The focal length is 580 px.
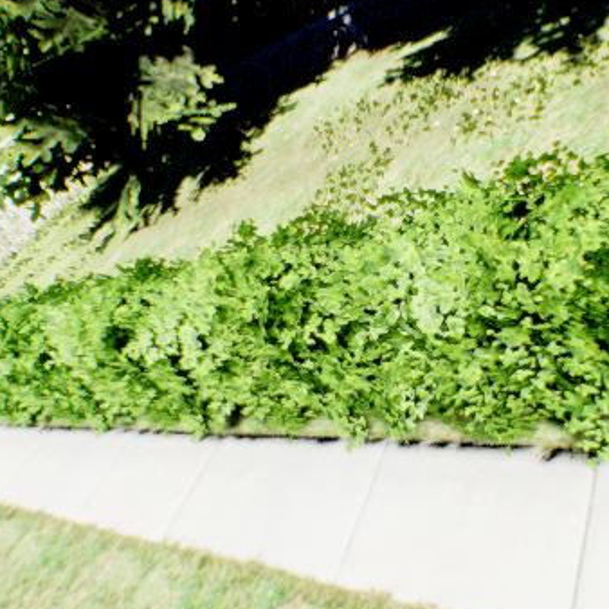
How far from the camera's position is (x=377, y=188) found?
859 cm

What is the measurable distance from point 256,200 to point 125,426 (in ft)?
16.9

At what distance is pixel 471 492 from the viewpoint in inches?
156

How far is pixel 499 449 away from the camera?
4.04 metres

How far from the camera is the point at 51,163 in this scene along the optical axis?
12998mm

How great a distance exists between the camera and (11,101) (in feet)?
33.7

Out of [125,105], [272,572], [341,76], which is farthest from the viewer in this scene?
[341,76]

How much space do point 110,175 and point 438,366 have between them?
21270 millimetres

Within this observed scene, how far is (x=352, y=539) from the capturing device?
4.37 m

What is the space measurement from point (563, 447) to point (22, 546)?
641cm

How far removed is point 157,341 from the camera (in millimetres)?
5007

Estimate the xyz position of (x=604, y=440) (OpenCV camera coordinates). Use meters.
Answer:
(2.00, 0.91, 3.53)

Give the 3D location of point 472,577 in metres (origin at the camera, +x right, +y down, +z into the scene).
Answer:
(1.09, 1.74, 3.54)

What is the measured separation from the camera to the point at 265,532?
5.02 m

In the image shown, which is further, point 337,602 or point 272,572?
point 272,572

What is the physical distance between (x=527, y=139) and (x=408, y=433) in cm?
458

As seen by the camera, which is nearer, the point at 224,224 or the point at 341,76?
the point at 224,224

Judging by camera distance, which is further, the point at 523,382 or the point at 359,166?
the point at 359,166

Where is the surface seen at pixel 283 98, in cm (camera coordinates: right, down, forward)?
(-42, -563, 1610)

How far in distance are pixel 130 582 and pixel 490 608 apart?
362cm

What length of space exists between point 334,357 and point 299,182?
7.12 m

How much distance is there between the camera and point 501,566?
3465 millimetres

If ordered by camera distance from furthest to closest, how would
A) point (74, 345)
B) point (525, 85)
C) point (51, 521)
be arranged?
point (525, 85) > point (51, 521) > point (74, 345)
